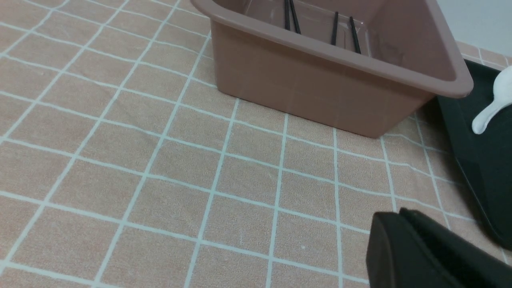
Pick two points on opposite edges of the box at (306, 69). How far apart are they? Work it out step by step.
Physical size ≈ 20.3 cm
Endpoints: (215, 69), (467, 69)
Size in the image = 467 - 215 = 252 px
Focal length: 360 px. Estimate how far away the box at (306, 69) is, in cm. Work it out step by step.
Distance from the camera = focal length · physical size / size in the image = 360 · 20.3 / 252 = 29.0 cm
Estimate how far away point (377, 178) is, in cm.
30.6
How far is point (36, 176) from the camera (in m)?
0.226
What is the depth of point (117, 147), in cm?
25.6
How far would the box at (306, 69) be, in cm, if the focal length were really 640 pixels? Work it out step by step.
Distance from the camera = focal length · physical size / size in the image = 640 · 20.3 / 252 = 51.6 cm
